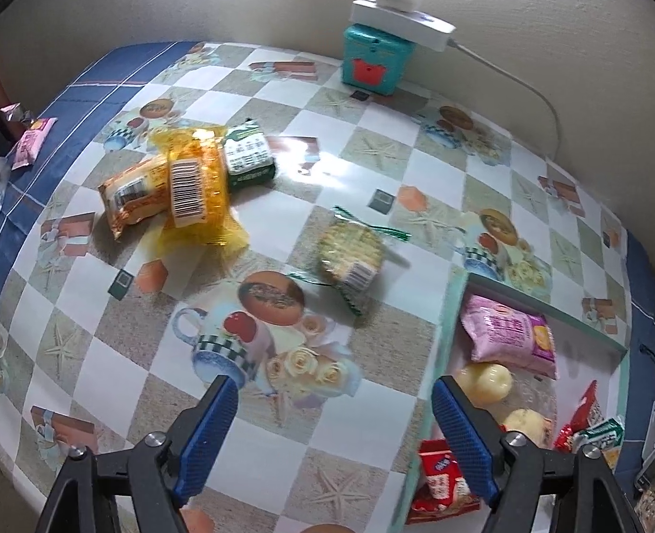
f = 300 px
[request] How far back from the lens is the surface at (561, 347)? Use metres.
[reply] In camera coordinates, the surface at (561, 347) has a depth of 0.234 m.
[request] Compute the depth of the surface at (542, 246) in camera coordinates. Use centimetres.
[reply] The surface at (542, 246) sits 28.2 cm from the camera.
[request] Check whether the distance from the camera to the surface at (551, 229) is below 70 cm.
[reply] Yes.
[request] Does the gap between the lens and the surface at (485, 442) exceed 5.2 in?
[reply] No.
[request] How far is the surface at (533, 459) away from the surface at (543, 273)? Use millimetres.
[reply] distance from the surface at (533, 459) to the surface at (543, 273) is roughly 286 mm
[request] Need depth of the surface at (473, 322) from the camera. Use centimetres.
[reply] From where the picture was taken, the surface at (473, 322) is about 20.5 cm away.
